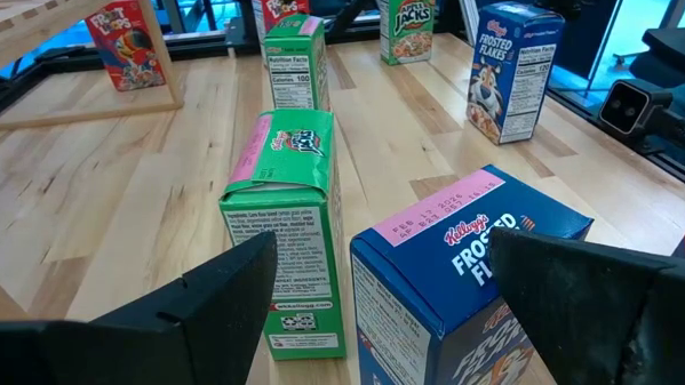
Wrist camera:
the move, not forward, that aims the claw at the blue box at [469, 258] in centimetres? 2.7 to the right, 0.5 down
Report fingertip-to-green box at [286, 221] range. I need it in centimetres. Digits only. 5.3
